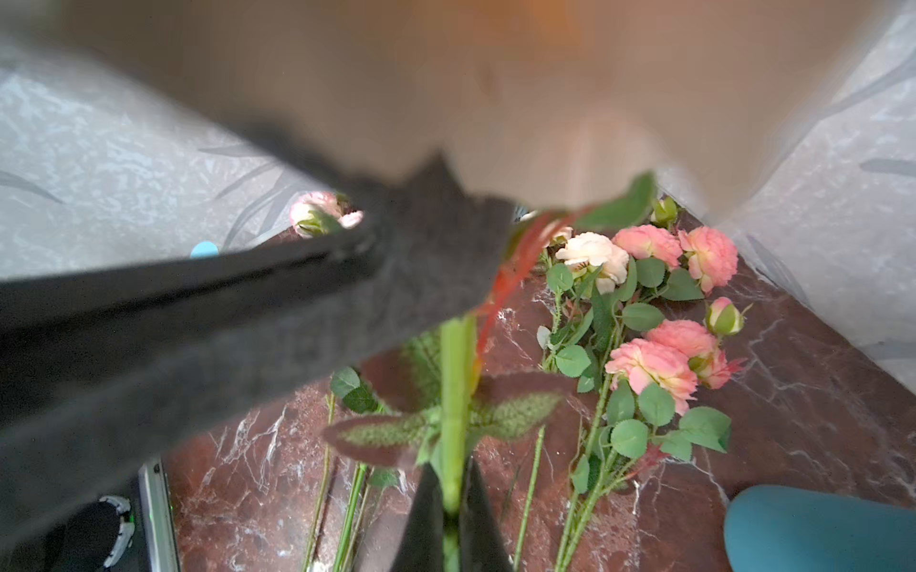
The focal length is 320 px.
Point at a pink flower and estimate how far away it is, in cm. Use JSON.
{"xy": [711, 249], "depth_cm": 34.2}
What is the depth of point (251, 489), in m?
0.349
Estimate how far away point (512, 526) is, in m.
0.311
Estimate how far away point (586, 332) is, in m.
0.342
